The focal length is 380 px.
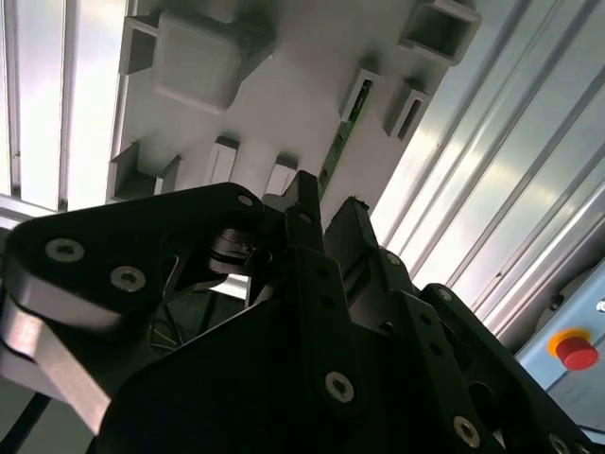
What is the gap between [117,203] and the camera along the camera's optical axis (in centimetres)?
8.5

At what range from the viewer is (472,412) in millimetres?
70

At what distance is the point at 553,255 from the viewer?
335 millimetres

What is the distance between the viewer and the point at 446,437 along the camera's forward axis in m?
0.06

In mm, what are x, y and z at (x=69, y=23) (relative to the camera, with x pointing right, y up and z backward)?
(-156, 136, -249)

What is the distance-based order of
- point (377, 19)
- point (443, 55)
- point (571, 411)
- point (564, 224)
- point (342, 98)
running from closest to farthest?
point (443, 55) → point (377, 19) → point (342, 98) → point (564, 224) → point (571, 411)

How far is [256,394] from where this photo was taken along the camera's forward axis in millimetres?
64

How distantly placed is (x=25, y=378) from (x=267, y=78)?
0.23 metres

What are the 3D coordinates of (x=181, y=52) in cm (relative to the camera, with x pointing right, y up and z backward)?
(-4.0, 5.8, -12.5)

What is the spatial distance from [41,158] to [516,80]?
0.37 m

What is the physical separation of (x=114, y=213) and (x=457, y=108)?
0.849 ft

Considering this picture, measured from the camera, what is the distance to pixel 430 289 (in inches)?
4.67

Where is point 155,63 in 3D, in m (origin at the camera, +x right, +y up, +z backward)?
(-0.050, 0.055, -0.128)

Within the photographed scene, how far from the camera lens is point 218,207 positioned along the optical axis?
0.10 m

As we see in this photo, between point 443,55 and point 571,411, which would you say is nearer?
point 443,55

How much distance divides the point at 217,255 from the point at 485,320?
1.159 feet

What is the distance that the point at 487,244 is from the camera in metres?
0.33

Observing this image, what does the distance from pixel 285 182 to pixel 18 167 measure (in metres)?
0.23

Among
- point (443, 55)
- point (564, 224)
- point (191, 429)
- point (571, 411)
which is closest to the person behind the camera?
point (191, 429)

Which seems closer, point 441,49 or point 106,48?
point 441,49

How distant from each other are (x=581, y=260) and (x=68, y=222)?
39.9cm

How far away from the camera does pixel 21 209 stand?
32.5 cm

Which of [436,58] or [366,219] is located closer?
[366,219]
